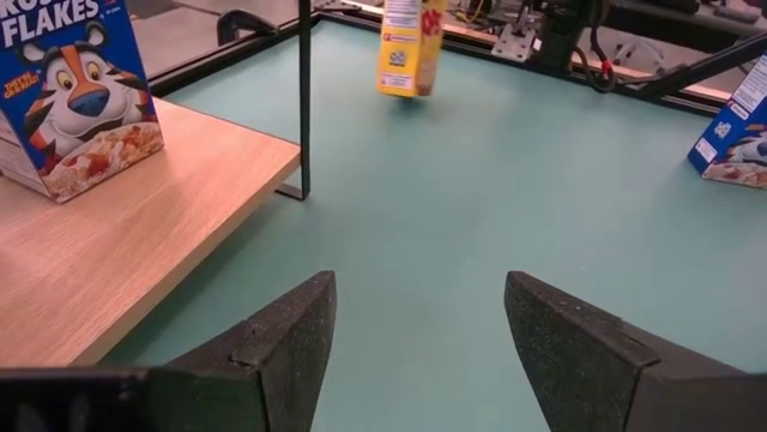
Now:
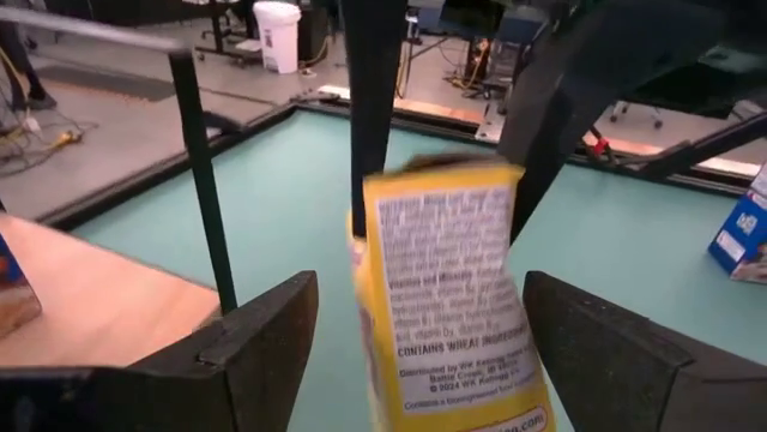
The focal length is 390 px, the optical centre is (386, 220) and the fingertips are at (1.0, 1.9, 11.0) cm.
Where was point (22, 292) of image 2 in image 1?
[154, 126]
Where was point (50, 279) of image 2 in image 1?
[166, 123]
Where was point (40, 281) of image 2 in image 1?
[161, 122]
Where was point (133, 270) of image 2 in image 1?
[224, 125]
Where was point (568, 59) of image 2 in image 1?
out of view
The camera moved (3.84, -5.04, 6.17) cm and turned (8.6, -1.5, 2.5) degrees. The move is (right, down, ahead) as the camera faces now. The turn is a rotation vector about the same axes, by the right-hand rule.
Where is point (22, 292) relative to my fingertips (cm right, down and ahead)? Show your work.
Same point in image 1: (154, 126)
Lens distortion: small
Corrected for the turn = (154, 126) rotated by (-8.6, 1.5, -2.5) degrees = (170, 197)
Shift in x = 170 - 22 = 148 px
Pixels from centre = 170 - 386 = -216 px
Depth = (focal length * move right - pixels from centre * move ahead) / shift = (390 * 3.84 - (-216) * 6.17) / 148 = (1497.6 - (-1332.72)) / 148 = 2830.32 / 148 = 19.1 cm
Right of the camera ~ -18.1 cm
Down from the camera ~ 3.6 cm
Offset = (right, down, depth) - fingertips = (-18.1, 3.6, 19.1) - (1.0, 1.9, 11.0) = (-19.1, 1.7, 8.1) cm
If I closed now, would that point be between the fingertips? no
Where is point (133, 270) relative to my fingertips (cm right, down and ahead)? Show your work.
Same point in image 1: (224, 125)
Lens distortion: small
Corrected for the turn = (224, 125) rotated by (-8.6, 1.5, -2.5) degrees = (237, 193)
Shift in x = 237 - 133 = 104 px
Pixels from centre = 237 - 386 = -149 px
Depth = (focal length * move right - pixels from centre * move ahead) / shift = (390 * 3.84 - (-149) * 6.17) / 104 = (1497.6 - (-919.33)) / 104 = 2416.93 / 104 = 23.2 cm
Right of the camera ~ -15.2 cm
Down from the camera ~ 3.1 cm
Offset = (right, down, depth) - fingertips = (-15.2, 3.1, 23.2) - (1.0, 1.9, 11.0) = (-16.2, 1.2, 12.2) cm
If I closed now, would that point be between the fingertips? no
